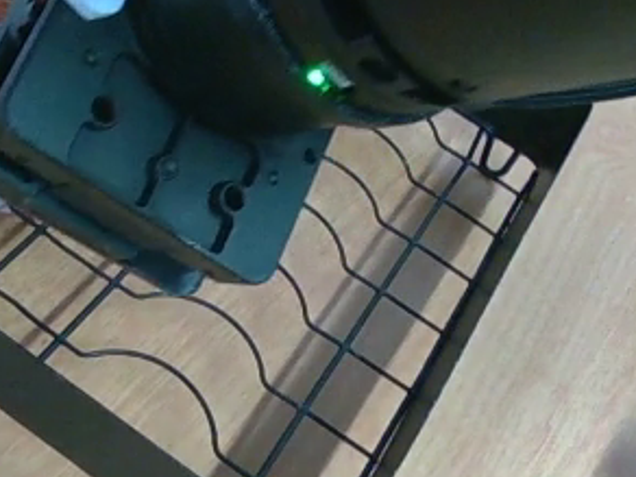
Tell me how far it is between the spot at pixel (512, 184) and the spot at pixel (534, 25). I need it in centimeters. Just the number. 36.7
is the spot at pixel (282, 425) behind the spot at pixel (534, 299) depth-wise nope
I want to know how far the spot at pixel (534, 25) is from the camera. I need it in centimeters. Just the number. 10.4
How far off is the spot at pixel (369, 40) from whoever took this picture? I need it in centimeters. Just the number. 12.2
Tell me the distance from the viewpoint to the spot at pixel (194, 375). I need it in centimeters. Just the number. 33.9
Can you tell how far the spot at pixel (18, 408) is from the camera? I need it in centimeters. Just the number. 26.7
